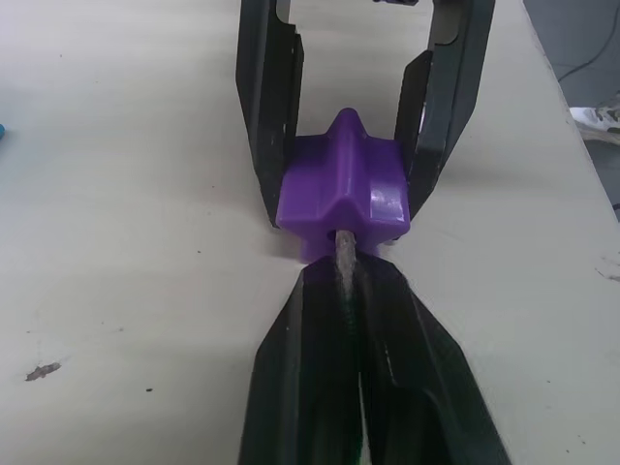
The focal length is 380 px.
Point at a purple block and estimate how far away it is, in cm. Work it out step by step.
Position in the image: (343, 183)
Edge pixels: (280, 189), (403, 176)
Apparent size = √((403 − 280)² + (189 − 176)²) = 124 px
Actual size ≈ 3.0 cm
Depth = focal length × actual size / apparent size = 380 × 3.0 / 124 = 9.2 cm
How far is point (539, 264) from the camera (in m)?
0.111
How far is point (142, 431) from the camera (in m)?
0.082
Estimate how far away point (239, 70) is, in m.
0.094
